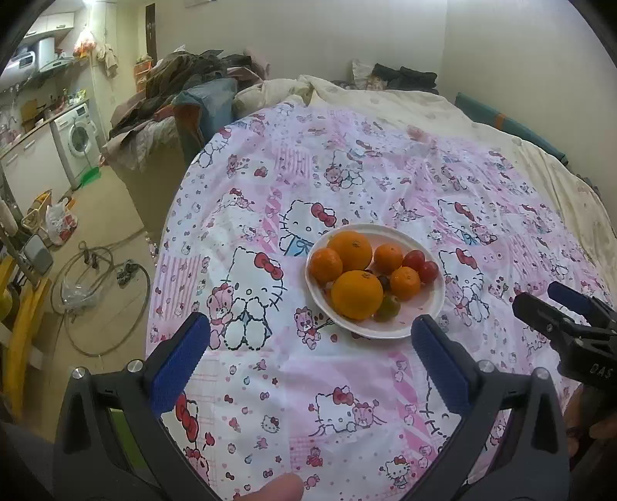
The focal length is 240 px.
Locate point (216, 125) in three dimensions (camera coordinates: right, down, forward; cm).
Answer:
(-20.1, -26.4, 43.8)

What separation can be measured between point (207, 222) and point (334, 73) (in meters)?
1.47

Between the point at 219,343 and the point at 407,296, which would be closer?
the point at 219,343

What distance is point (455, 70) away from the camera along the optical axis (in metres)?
1.15

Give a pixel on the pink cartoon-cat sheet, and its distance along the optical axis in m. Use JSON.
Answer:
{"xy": [270, 385], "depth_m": 0.202}

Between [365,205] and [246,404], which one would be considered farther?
[365,205]

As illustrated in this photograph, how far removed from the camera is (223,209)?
0.37 meters

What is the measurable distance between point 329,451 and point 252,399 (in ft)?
0.30

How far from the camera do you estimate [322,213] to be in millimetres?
408

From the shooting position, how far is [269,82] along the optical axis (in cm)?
77.5

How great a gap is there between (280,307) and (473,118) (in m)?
1.54

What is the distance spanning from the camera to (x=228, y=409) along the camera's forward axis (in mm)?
178

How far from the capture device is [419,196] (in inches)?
18.61

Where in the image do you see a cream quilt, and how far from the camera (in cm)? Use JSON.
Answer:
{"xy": [386, 100], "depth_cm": 108.3}

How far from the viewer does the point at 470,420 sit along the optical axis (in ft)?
0.13

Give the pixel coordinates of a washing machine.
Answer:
(79, 139)

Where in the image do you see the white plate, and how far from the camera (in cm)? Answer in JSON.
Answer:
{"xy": [407, 315], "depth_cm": 28.5}

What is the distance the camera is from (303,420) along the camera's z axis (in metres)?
0.18

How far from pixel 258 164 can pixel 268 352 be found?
1.237ft

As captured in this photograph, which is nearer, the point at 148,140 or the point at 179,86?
the point at 148,140

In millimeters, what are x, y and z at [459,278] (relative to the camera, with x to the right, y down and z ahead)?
(234, 49, 317)
